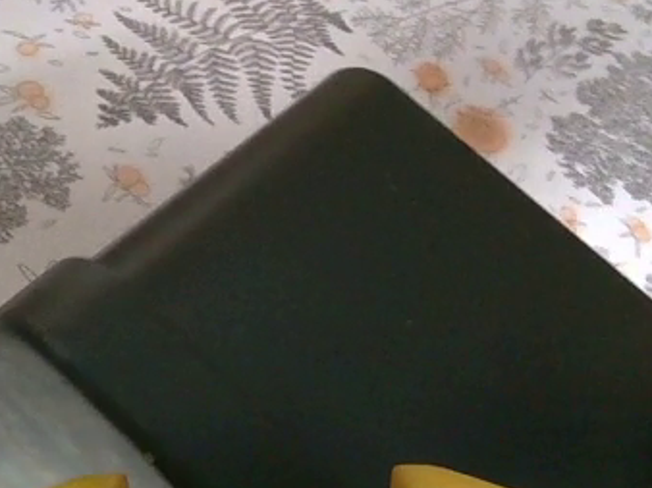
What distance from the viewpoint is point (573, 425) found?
12.2cm

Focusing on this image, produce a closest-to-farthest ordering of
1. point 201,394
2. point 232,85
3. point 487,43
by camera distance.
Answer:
1. point 201,394
2. point 232,85
3. point 487,43

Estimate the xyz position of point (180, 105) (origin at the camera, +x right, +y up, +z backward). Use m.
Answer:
(-0.068, 0.065, -0.344)

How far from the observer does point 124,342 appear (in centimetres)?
9.7

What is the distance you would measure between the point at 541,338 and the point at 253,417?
5.3 cm

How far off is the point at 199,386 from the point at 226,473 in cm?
1.2

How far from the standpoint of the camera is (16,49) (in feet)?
1.071

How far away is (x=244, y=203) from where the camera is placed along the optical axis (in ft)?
0.394

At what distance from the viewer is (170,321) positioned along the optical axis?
10.4 cm

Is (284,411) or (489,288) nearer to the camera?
(284,411)

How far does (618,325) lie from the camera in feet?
0.443

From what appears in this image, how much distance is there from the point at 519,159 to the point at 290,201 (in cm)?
30.6

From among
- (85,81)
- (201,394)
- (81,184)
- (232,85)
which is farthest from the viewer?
(232,85)

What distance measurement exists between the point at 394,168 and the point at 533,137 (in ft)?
1.000

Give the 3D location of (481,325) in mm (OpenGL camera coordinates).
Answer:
(25, -13, -125)

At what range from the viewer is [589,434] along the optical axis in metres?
0.122

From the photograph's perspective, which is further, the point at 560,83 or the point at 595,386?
the point at 560,83

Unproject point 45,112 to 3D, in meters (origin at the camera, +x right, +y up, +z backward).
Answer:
(-0.122, 0.057, -0.316)

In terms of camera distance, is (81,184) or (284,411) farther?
(81,184)

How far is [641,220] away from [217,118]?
23.3 centimetres

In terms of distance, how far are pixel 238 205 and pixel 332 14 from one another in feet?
1.039

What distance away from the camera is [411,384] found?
11.3cm

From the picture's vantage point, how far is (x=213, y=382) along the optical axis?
0.100 meters
